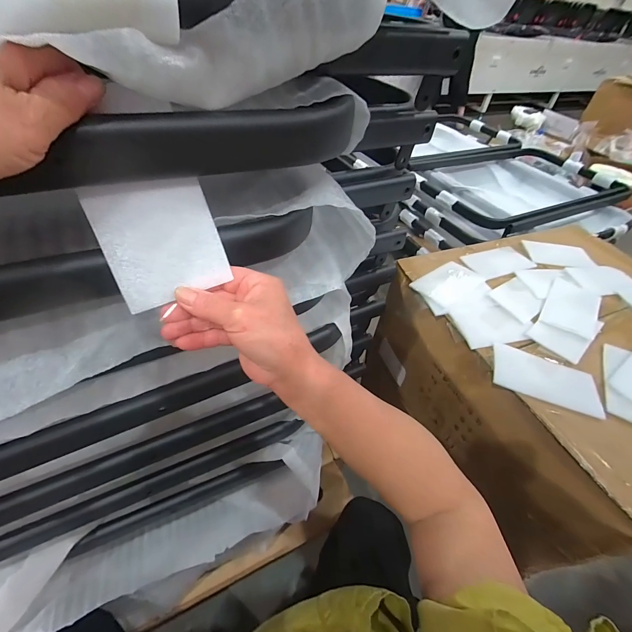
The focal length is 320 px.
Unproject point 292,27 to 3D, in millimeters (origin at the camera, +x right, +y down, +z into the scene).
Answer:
(-14, -168, 186)

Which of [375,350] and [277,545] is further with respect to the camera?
[375,350]

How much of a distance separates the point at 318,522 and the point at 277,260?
0.636 metres

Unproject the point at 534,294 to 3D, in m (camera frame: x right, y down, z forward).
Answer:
(0.416, -0.041, 0.608)

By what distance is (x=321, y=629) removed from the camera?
0.248 metres

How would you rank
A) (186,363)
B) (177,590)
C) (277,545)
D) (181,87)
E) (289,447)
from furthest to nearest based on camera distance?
(277,545) → (177,590) → (289,447) → (186,363) → (181,87)

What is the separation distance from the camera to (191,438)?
1.316 ft

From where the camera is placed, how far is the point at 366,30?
0.752ft

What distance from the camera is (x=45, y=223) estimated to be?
30.2 cm

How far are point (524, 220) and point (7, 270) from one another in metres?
1.397

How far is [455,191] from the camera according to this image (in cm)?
149.1

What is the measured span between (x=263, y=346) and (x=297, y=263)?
0.157 metres

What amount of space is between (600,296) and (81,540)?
3.085 ft

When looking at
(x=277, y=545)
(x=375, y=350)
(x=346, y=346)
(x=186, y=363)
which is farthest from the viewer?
(x=375, y=350)

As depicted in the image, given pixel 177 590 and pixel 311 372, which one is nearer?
pixel 311 372

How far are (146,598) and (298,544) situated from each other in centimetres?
28.2

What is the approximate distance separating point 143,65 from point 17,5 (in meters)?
0.047

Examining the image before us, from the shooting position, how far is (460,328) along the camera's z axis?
53.0 centimetres

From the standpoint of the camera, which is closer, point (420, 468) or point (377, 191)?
point (420, 468)

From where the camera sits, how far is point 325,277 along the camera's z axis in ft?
1.149

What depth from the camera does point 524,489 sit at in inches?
18.40

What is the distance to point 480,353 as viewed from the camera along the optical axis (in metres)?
0.515

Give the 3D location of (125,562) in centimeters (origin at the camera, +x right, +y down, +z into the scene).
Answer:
(-28.1, 36.4, 47.2)
